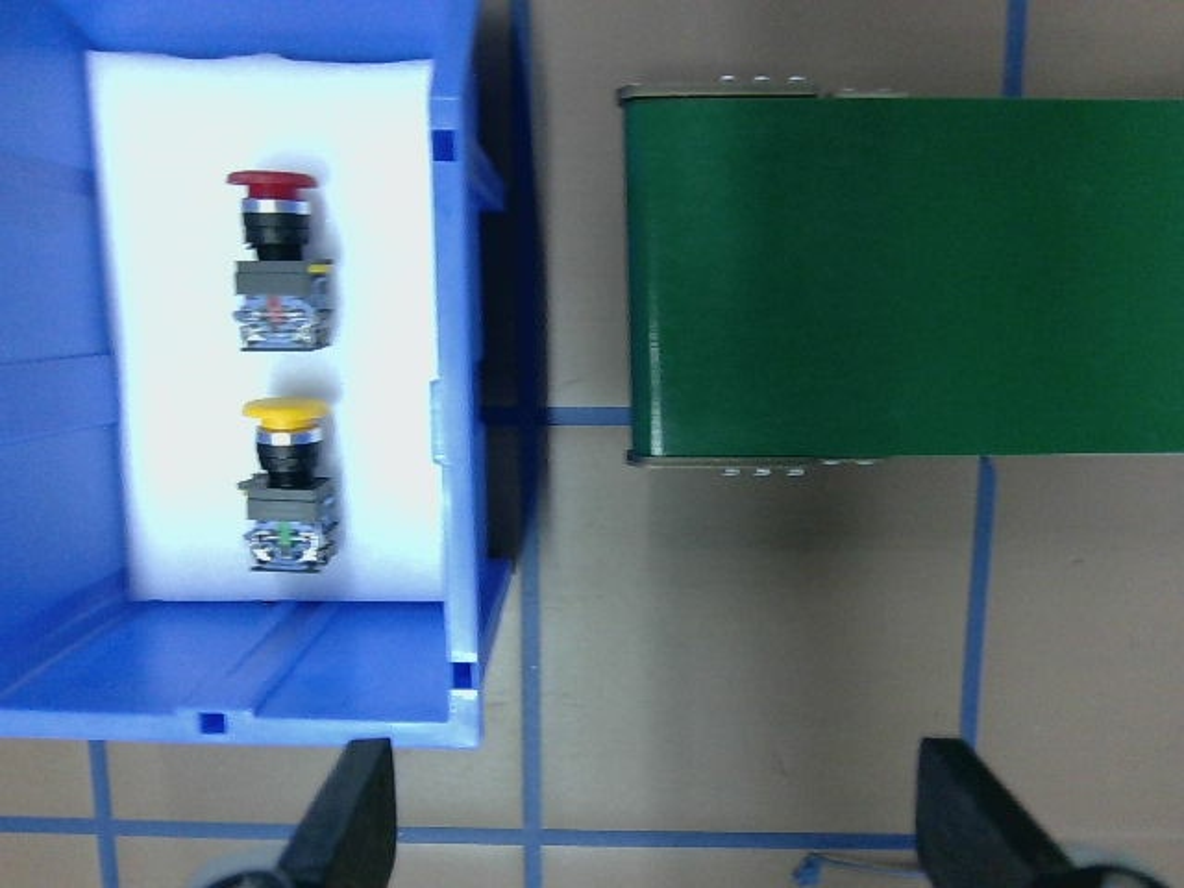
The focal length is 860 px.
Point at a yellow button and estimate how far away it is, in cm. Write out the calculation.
Pixel: (282, 415)
Edge pixels: (245, 414), (326, 414)
Span in the image = 326 − 245 = 81 px
Physical span ≈ 3.5 cm
Depth = focal length × physical span ÷ span in the image = 860 × 3.5 ÷ 81 = 37.2 cm
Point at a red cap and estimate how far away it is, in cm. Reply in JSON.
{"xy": [265, 184], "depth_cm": 36.5}
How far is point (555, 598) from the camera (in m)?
0.458
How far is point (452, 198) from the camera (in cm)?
28.9
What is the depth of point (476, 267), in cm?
38.6
